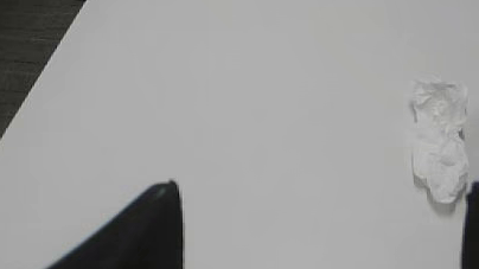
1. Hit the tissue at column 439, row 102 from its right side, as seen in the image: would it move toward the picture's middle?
yes
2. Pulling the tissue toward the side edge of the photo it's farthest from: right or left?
left
